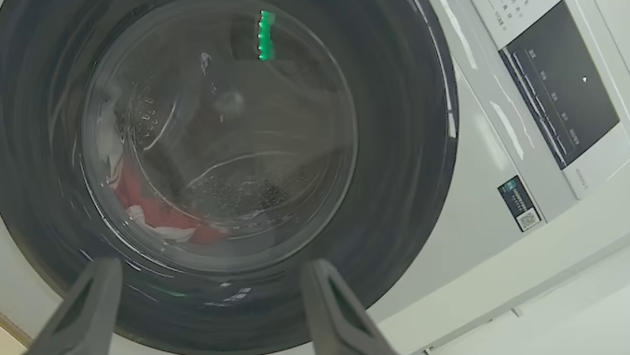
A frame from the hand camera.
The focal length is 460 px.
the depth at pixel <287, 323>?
47.4 centimetres
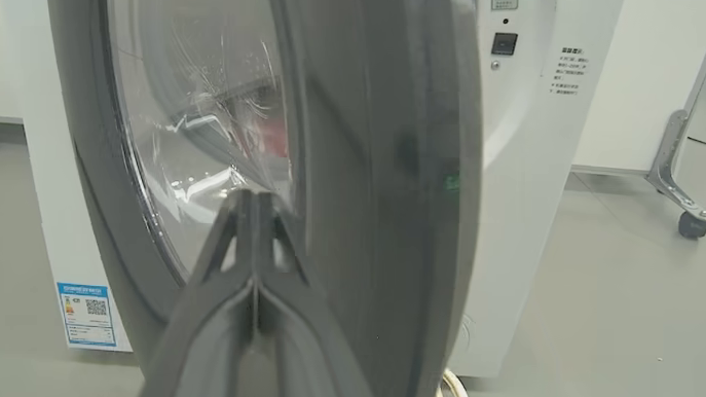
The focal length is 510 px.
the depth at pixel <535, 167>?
52.2 centimetres
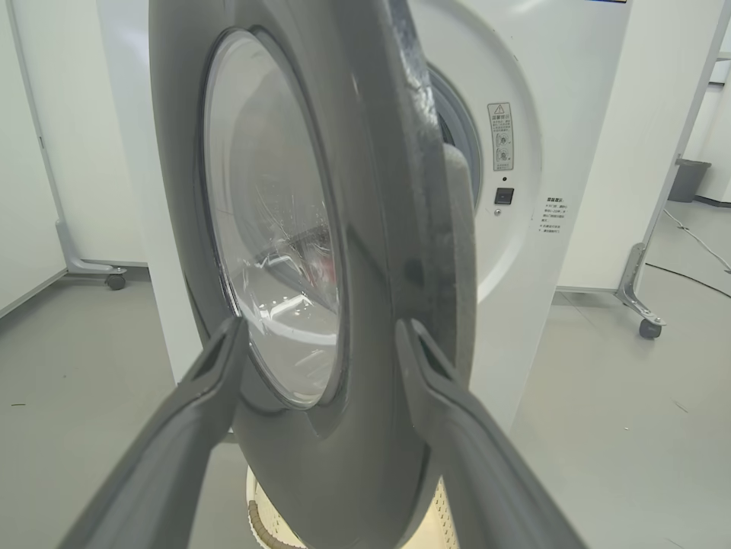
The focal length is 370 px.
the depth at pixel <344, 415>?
15.4 centimetres
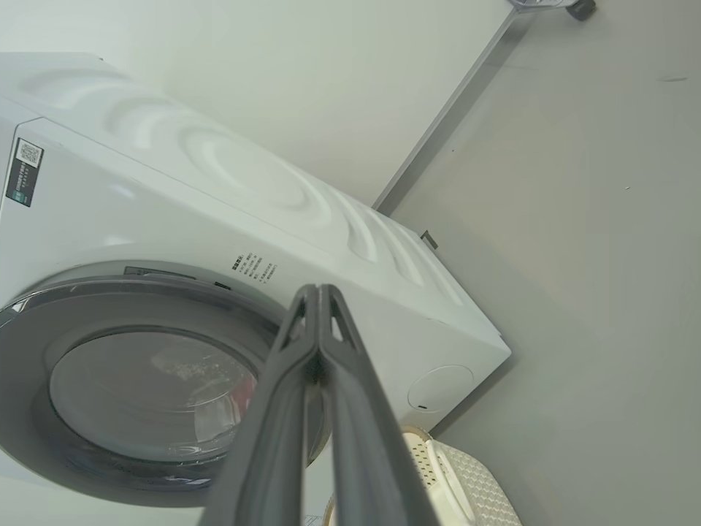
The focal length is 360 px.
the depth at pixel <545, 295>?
58.3 centimetres
